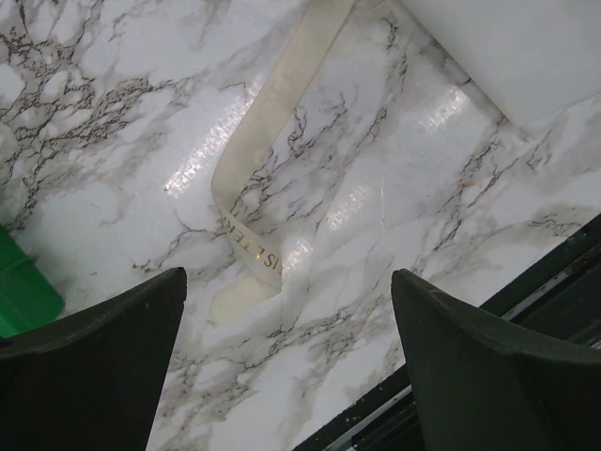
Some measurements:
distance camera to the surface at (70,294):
286 millimeters
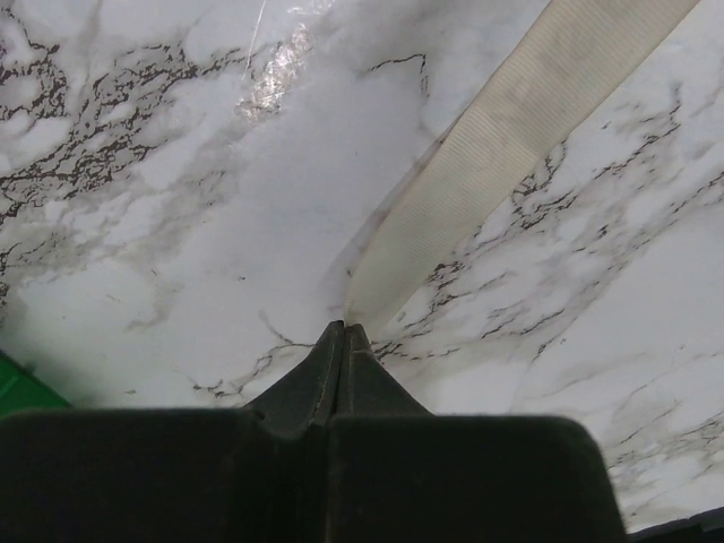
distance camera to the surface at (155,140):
130 millimeters
